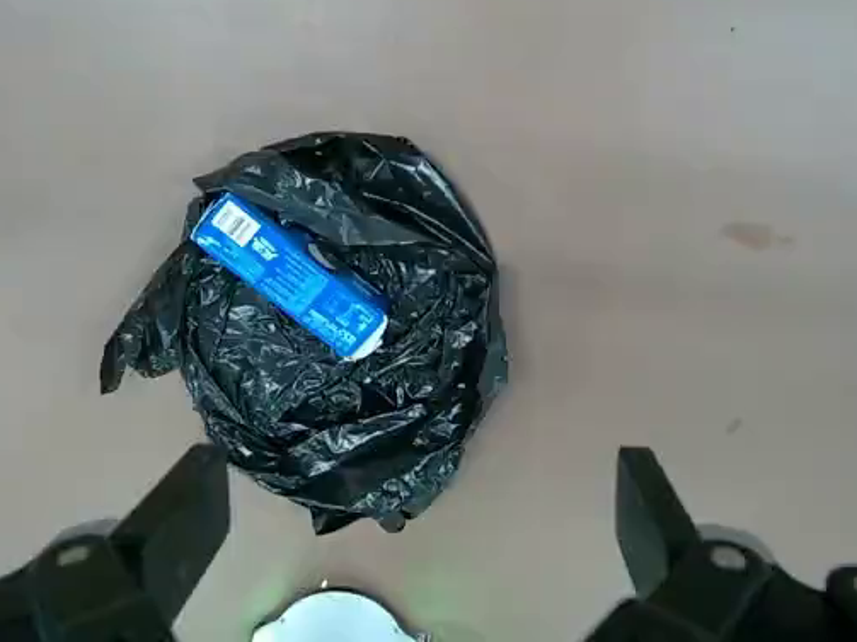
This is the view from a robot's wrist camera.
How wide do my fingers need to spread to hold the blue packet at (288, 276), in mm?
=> About 57 millimetres across.
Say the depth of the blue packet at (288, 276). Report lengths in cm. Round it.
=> The blue packet at (288, 276) sits about 57 centimetres away.
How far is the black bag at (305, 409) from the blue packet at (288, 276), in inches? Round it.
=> Approximately 6 inches.
